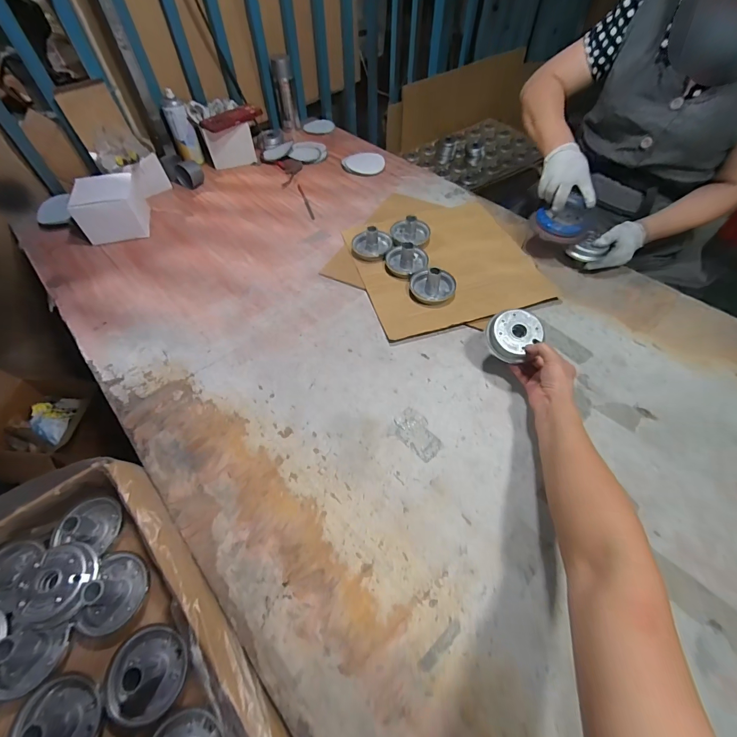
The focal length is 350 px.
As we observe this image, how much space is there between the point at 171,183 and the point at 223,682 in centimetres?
118.9

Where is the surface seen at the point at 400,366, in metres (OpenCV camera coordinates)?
(0.059, -0.003, 0.637)

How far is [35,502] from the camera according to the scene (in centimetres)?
47.2

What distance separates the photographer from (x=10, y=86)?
1.146 metres

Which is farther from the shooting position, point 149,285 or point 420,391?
point 149,285

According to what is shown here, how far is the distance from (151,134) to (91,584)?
120.3 centimetres

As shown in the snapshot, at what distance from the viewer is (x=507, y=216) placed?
934 millimetres

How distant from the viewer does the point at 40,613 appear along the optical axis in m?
0.419

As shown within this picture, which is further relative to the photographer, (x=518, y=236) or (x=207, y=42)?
(x=207, y=42)

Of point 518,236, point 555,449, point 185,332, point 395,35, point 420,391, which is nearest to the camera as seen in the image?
point 555,449

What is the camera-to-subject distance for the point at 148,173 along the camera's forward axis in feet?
3.151

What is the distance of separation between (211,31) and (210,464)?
1.284 m

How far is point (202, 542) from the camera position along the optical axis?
0.471 meters

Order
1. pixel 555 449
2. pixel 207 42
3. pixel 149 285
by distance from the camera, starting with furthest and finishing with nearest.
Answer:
pixel 207 42
pixel 149 285
pixel 555 449

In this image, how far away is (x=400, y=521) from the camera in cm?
48.3

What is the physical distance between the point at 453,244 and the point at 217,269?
563 mm

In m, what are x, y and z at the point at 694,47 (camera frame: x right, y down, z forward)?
(0.617, -0.607, 0.662)

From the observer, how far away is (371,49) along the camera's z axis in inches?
57.50

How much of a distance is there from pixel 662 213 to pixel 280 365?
884mm

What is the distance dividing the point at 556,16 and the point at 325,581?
2.580m

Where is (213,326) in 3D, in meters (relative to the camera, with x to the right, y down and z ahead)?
(-0.309, -0.083, 0.697)

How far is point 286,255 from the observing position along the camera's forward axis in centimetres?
83.6

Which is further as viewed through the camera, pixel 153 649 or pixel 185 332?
pixel 185 332
